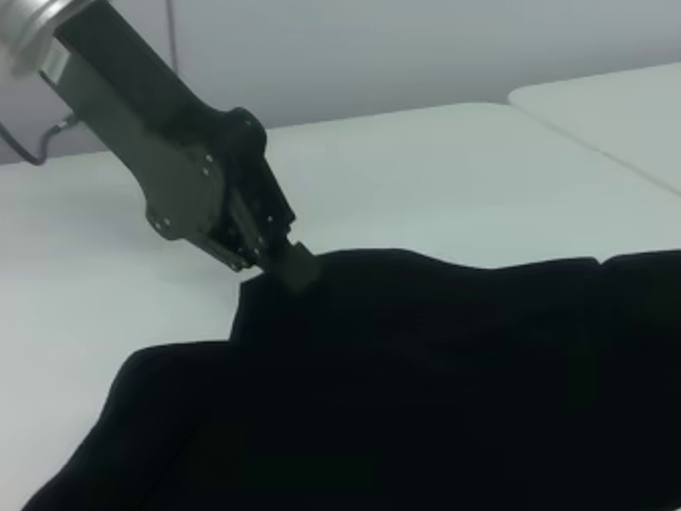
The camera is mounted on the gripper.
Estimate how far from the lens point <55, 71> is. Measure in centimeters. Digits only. 50.1
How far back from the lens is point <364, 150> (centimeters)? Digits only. 74.8
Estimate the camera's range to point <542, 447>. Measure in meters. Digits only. 0.433
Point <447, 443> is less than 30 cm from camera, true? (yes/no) no
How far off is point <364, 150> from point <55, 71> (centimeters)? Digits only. 27.9
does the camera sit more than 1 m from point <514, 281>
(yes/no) no
